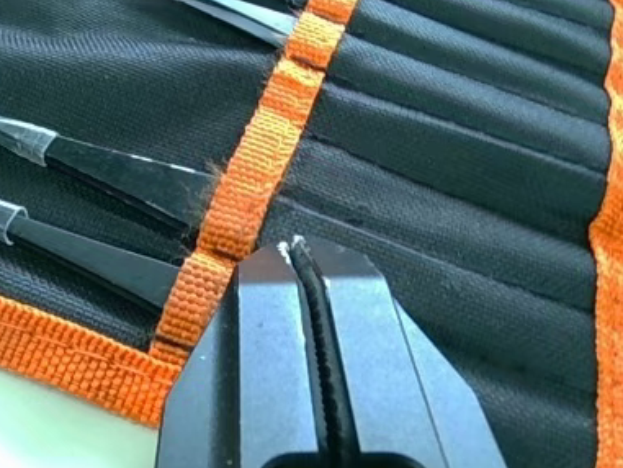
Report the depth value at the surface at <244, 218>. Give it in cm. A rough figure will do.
11 cm.
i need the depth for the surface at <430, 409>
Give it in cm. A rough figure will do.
7 cm.
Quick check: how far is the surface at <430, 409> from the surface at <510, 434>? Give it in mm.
46 mm.
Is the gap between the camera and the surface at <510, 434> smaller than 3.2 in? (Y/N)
N.
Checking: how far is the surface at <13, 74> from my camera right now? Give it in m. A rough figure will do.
0.12 m.
